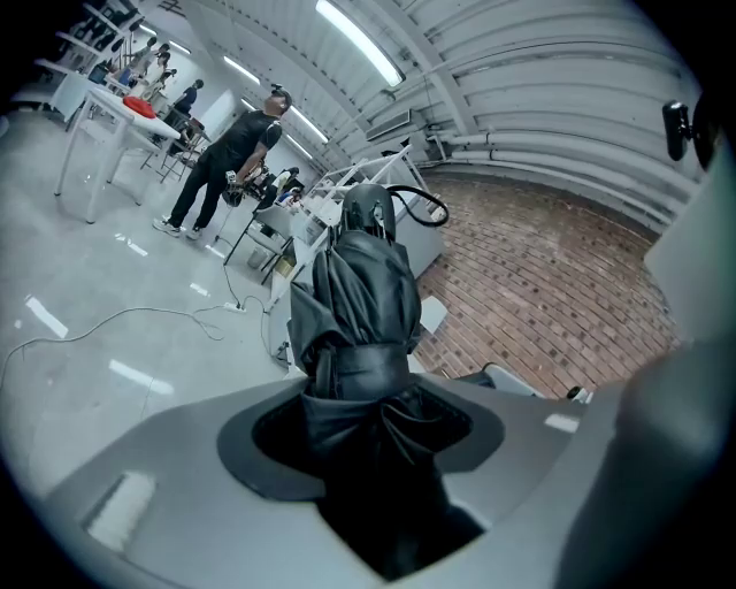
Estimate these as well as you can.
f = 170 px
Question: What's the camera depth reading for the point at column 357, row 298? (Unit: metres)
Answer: about 0.10 m

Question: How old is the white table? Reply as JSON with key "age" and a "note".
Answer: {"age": null, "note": "The photo can't show how old the table is."}

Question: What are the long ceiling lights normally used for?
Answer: They are normally used to light up the room.

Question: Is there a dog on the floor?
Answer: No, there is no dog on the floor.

